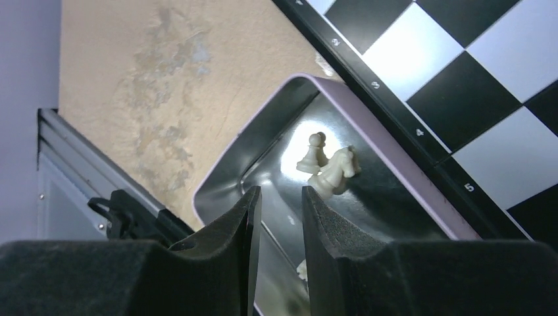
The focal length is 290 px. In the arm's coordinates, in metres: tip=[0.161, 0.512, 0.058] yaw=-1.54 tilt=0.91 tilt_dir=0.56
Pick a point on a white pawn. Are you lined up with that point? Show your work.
White pawn: at (308, 164)
Spot straight below the gripper: (311, 180)
Offset right in the image: about -0.002 m
Offset up in the image: about 0.010 m
Image right, in the arm's axes = (cos(yaw), sin(yaw)) = (cos(-1.54), sin(-1.54)) = (0.031, -1.000)
Image up, in the arm's axes = (-sin(yaw), cos(yaw)) = (1.000, 0.031)
Move = offset right * image right + offset up * image up = -0.002 * (0.031, -1.000) + 0.010 * (1.000, 0.031) = (0.010, 0.002) m
Goal = tip + move = (0.161, 0.512) + (0.010, 0.002) = (0.171, 0.514) m
Distance to move = sqrt(0.010^2 + 0.002^2) = 0.010 m
Lined up (within 0.02 m)? 0.010 < 0.02, so yes
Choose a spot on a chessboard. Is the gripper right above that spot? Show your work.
Chessboard: at (446, 64)
Spot straight below the gripper: (311, 180)
Offset right in the image: about 0.070 m
Offset up in the image: about 0.061 m
Image right, in the arm's axes = (cos(yaw), sin(yaw)) = (cos(-1.54), sin(-1.54)) = (0.031, -1.000)
Image up, in the arm's axes = (-sin(yaw), cos(yaw)) = (1.000, 0.031)
Move = offset right * image right + offset up * image up = 0.070 * (0.031, -1.000) + 0.061 * (1.000, 0.031) = (0.063, -0.068) m
Goal = tip + move = (0.161, 0.512) + (0.063, -0.068) = (0.224, 0.444) m
Distance to move = sqrt(0.063^2 + (-0.068)^2) = 0.093 m
Lined up (within 0.02 m)? 0.093 >= 0.02, so no
